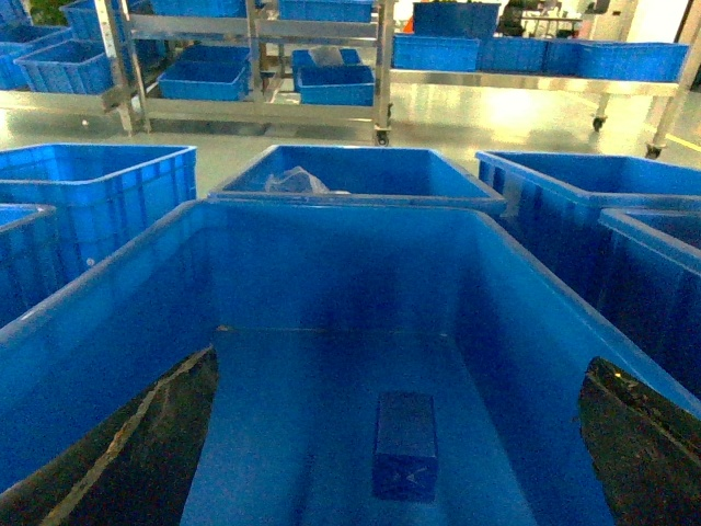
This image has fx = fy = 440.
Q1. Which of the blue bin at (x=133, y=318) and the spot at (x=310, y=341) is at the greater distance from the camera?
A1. The spot at (x=310, y=341).

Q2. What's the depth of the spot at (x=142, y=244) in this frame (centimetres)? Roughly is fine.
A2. About 35 centimetres.

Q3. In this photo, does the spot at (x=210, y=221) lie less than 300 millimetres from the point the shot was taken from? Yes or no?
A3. No.

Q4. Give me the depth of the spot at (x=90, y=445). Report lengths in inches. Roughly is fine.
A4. About 3 inches.

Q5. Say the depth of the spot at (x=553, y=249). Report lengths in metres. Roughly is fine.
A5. About 0.62 metres.

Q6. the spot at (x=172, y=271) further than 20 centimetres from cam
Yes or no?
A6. Yes.

